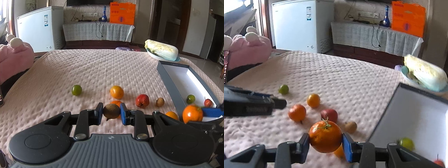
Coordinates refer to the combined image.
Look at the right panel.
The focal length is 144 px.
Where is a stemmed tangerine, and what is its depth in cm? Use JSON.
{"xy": [325, 136], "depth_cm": 13.4}
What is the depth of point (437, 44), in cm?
145.0
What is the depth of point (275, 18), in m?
1.90
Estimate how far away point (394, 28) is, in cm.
144.3
